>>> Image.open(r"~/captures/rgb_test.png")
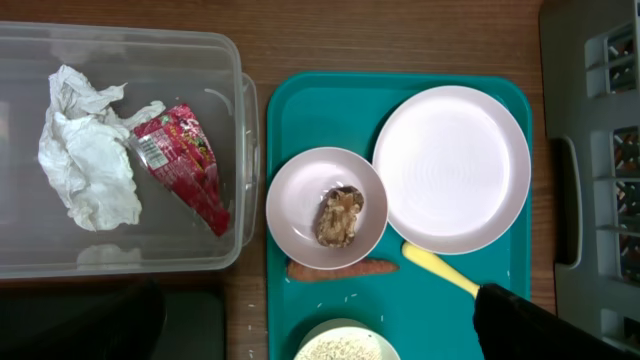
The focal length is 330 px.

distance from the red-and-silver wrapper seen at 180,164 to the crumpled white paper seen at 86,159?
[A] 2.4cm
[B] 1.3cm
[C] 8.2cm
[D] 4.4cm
C

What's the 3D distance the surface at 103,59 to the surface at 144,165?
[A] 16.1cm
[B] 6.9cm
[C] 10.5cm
C

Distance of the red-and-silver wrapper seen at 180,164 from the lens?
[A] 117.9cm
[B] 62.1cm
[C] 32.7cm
C

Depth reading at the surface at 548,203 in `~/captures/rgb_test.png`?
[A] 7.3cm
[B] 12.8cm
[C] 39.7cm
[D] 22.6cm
C

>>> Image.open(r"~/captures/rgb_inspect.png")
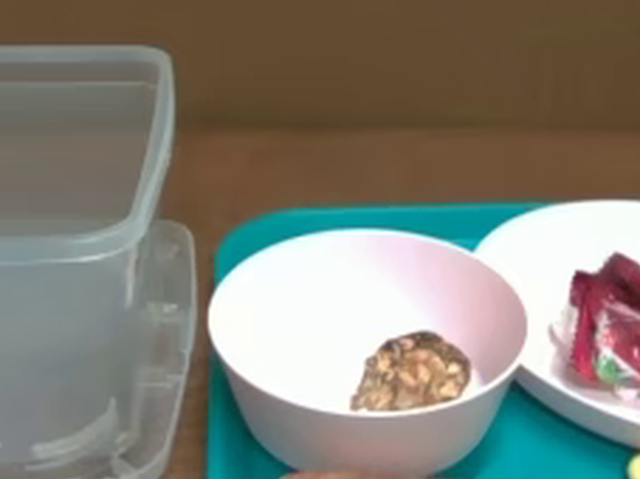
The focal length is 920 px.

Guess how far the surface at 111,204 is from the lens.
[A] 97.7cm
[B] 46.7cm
B

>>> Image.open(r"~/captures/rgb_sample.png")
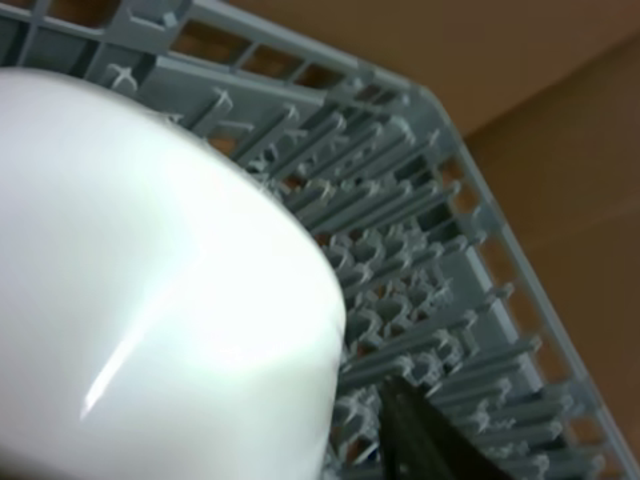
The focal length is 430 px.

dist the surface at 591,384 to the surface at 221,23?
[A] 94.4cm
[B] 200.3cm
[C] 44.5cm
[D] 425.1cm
C

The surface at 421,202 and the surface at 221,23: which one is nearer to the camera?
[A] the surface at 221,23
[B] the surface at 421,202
A

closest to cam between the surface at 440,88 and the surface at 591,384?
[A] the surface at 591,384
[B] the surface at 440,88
A

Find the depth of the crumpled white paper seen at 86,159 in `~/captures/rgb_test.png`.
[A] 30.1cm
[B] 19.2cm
A

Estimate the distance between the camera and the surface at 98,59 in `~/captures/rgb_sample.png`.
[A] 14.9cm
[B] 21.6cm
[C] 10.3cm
B

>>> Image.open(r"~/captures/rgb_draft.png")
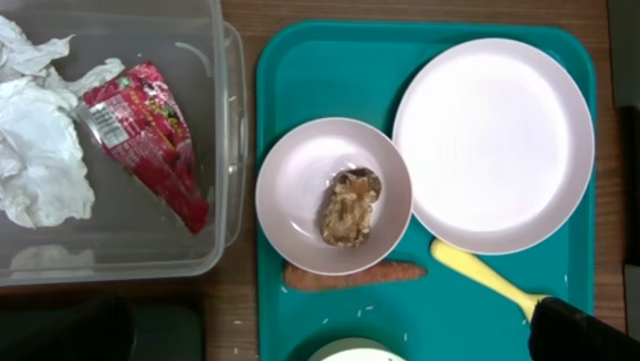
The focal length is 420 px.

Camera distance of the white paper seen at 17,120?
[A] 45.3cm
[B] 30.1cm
B

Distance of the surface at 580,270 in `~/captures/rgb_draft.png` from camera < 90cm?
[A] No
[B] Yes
B

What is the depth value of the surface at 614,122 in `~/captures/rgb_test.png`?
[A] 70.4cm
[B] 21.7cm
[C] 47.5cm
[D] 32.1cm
D

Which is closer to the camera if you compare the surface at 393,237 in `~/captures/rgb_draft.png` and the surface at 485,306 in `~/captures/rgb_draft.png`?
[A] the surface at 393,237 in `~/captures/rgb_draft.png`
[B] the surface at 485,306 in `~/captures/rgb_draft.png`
A

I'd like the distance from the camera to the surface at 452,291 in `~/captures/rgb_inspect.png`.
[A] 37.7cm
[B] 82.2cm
A

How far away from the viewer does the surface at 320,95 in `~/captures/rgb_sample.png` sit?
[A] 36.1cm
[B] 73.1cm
A

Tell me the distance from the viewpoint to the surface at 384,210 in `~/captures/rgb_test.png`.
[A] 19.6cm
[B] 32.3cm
B

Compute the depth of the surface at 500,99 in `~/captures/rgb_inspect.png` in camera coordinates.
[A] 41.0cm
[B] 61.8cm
B

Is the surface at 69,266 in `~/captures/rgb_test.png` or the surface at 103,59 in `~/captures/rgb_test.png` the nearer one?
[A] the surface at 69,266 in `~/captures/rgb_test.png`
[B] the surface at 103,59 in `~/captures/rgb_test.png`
A

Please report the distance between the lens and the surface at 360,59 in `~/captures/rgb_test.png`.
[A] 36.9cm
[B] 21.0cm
A

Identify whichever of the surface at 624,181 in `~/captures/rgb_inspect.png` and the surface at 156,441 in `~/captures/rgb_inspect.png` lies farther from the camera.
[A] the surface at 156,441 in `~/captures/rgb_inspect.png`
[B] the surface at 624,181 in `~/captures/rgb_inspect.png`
B

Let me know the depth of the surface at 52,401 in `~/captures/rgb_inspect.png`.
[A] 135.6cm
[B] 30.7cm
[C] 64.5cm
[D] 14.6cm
B

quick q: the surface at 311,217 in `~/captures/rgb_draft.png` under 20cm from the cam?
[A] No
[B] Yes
A

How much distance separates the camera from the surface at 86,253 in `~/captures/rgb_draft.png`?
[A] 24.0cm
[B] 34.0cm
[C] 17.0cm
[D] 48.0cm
B

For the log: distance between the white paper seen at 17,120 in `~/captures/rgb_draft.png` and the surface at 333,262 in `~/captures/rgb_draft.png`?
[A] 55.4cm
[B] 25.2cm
B

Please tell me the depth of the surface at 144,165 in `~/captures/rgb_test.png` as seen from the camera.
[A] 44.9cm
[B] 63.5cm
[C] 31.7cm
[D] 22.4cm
C

